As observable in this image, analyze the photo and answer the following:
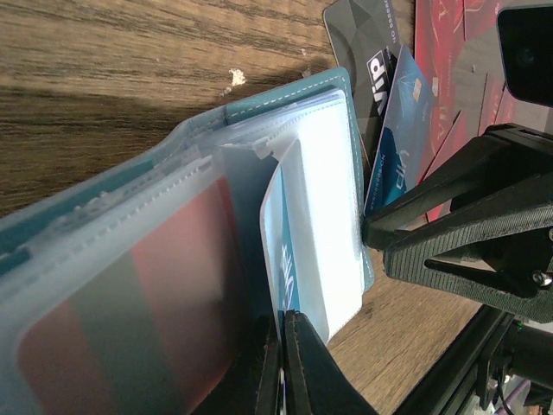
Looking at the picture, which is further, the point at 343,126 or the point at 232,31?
the point at 343,126

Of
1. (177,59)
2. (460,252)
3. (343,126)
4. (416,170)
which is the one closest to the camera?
(177,59)

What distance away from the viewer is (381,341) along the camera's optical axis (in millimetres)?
194

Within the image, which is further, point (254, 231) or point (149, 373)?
point (254, 231)

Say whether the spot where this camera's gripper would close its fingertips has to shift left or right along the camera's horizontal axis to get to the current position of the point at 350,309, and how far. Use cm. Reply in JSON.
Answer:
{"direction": "right", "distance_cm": 3.0}

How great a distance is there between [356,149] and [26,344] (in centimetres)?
12.1

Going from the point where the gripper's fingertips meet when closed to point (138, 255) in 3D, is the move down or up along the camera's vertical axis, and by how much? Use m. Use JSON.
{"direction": "up", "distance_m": 0.024}

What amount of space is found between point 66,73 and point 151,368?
0.069 m

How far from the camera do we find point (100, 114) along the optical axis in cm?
7.7

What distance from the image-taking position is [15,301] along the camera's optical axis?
6.1 cm

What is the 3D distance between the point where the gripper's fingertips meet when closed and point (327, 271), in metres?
0.039

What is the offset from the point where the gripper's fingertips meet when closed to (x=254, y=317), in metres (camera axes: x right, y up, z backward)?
(-0.008, 0.002, -0.009)

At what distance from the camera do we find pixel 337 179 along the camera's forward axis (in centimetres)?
12.7

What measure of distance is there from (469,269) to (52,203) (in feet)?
0.512

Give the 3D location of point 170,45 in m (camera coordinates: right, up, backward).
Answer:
(-0.028, 0.043, -0.087)

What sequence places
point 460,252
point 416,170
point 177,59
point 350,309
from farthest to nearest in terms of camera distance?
1. point 416,170
2. point 460,252
3. point 350,309
4. point 177,59

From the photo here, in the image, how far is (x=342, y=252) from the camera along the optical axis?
13.6 cm

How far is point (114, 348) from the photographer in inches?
2.87

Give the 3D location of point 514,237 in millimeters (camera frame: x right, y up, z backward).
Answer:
(103, -12, -148)

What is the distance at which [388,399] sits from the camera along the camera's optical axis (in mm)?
212

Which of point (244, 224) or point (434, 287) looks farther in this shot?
point (434, 287)

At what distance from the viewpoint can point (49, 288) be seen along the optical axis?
0.213 ft

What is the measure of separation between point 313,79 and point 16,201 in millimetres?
95

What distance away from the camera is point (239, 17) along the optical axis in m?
0.101

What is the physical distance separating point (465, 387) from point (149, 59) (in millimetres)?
396

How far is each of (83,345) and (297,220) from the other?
0.067m

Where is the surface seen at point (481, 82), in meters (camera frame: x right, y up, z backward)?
(0.160, 0.102, -0.266)
